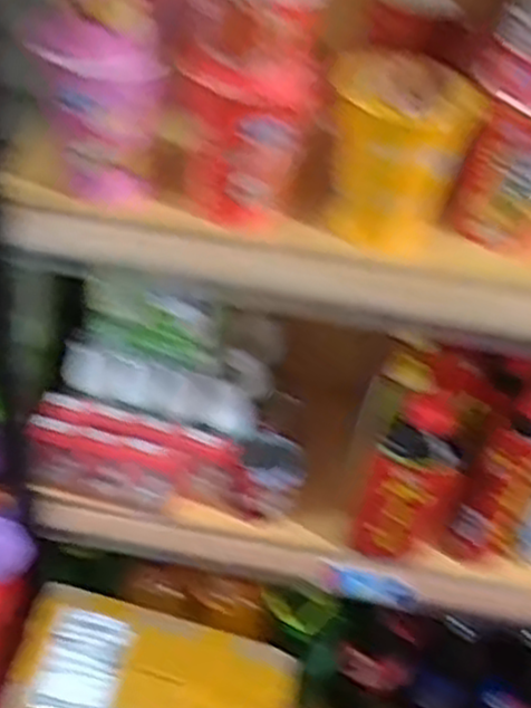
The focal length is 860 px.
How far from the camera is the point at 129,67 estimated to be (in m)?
0.652

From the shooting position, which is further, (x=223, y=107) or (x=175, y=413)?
(x=175, y=413)

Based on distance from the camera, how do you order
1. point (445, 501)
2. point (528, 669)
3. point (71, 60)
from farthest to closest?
1. point (528, 669)
2. point (445, 501)
3. point (71, 60)

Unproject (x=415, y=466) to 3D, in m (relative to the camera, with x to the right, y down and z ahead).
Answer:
(0.146, 0.110, 0.846)

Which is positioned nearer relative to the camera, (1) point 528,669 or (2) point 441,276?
(2) point 441,276

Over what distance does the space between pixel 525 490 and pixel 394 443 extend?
0.157 m

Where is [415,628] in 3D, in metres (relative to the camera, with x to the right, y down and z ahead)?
(0.201, 0.363, 1.122)

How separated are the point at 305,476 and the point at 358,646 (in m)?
0.335

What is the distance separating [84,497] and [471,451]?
0.413 m

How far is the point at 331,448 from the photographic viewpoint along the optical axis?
2.978ft

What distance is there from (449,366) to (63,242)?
379mm

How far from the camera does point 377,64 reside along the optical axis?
691 mm

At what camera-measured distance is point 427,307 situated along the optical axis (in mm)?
711

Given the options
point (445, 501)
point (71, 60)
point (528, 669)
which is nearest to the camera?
point (71, 60)

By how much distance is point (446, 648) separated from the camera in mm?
1142

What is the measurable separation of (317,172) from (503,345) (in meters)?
0.204

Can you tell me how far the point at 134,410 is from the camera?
93.8 centimetres

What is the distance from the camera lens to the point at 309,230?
0.709m

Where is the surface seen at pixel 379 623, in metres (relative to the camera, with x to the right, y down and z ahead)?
(0.152, 0.356, 1.115)

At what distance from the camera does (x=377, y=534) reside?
36.73 inches

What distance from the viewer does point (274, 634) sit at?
3.684 ft

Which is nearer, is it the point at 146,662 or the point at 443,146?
the point at 443,146

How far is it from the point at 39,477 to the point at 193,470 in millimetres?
177
